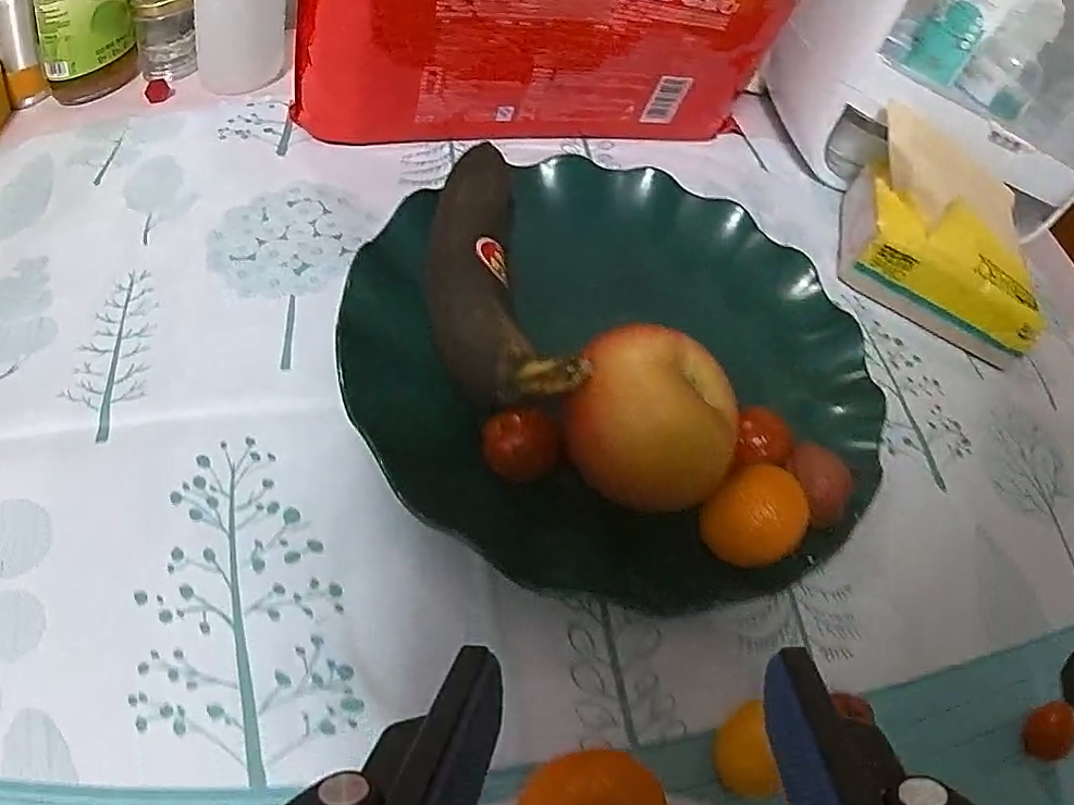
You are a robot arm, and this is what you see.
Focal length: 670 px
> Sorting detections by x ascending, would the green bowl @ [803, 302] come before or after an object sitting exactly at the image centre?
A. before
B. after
B.
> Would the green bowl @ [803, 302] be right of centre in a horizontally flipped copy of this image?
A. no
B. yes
A.
